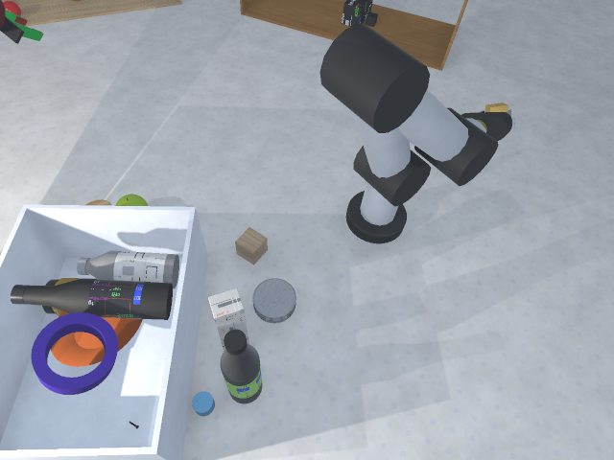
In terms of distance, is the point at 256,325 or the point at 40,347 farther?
the point at 256,325

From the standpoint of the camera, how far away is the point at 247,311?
83.3cm

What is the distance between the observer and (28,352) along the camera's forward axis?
74.8 centimetres

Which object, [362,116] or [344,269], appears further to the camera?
[344,269]

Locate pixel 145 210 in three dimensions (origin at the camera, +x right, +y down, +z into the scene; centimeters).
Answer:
(-29.1, -3.5, 75.4)

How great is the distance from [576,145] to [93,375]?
1.288m

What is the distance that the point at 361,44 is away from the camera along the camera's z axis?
1.818ft

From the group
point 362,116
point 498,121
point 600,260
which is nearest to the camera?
point 362,116

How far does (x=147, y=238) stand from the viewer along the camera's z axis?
0.826 meters

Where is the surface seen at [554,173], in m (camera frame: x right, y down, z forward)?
(0.652, -0.148, 1.107)

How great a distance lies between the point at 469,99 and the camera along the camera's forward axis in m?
1.271

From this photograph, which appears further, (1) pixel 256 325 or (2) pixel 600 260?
(2) pixel 600 260

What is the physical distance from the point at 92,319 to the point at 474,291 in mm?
724

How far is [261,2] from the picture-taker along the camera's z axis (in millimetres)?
1512

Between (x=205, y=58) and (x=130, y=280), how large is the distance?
86.1 centimetres

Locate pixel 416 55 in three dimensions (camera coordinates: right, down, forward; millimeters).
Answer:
(360, -575, 1376)

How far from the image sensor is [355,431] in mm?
719

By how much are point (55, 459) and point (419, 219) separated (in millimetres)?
811

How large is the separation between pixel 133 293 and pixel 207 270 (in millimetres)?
234

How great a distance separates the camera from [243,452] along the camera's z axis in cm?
69.0

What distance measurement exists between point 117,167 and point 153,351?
1.617ft

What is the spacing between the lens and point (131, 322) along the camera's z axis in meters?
0.695

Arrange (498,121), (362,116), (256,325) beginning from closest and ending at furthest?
1. (362,116)
2. (256,325)
3. (498,121)
